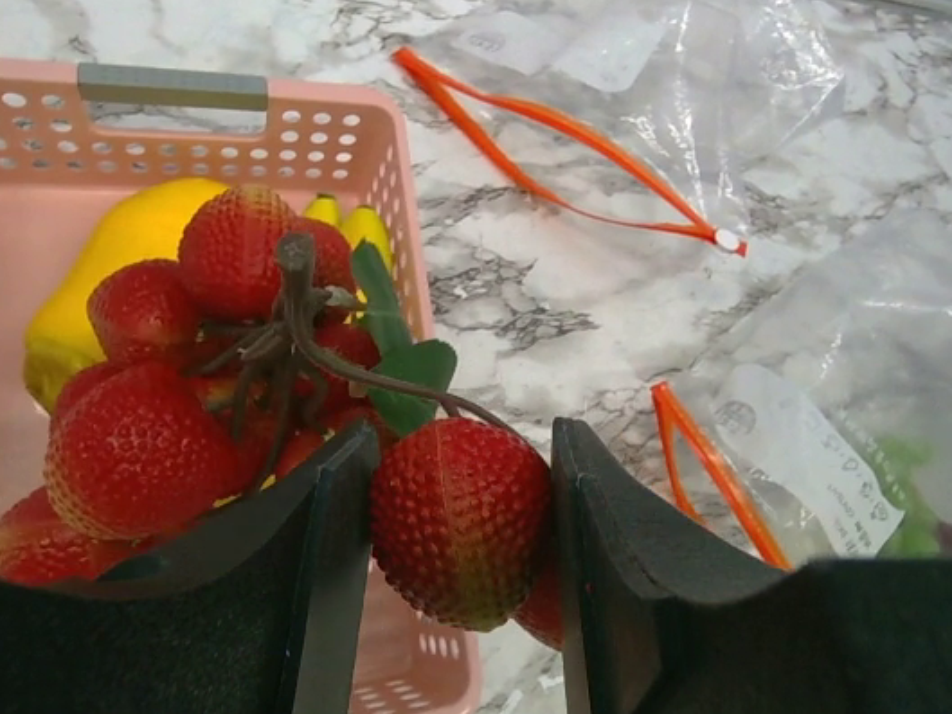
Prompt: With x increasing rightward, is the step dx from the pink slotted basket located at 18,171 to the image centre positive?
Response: Yes.

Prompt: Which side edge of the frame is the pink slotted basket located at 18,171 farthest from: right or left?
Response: Right.

